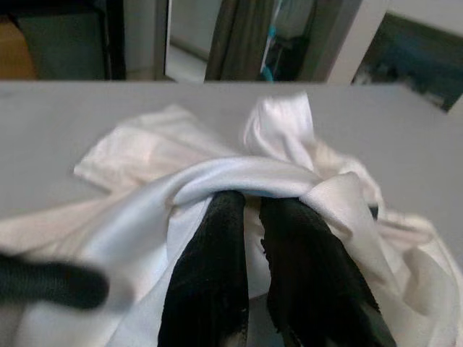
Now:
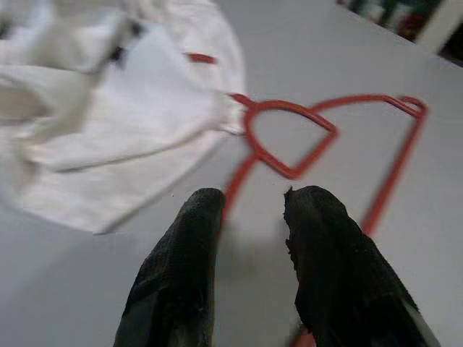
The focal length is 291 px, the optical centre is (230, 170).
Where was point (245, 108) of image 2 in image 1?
out of view
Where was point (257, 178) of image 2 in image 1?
out of view
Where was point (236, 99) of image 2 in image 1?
out of view
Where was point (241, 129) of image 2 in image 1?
out of view
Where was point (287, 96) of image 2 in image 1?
out of view
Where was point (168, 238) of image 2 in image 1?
on the gripper
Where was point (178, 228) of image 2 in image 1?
on the gripper
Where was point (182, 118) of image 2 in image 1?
out of view
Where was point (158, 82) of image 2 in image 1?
out of view
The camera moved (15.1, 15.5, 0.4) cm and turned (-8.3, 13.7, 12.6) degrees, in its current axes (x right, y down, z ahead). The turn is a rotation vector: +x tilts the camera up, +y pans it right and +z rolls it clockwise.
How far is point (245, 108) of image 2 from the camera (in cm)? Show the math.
Same point in image 1: out of view, so can't triangulate
Depth ≈ 23.2 cm
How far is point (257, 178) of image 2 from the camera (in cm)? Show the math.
Same point in image 1: out of view, so can't triangulate
Depth ≈ 18.2 cm
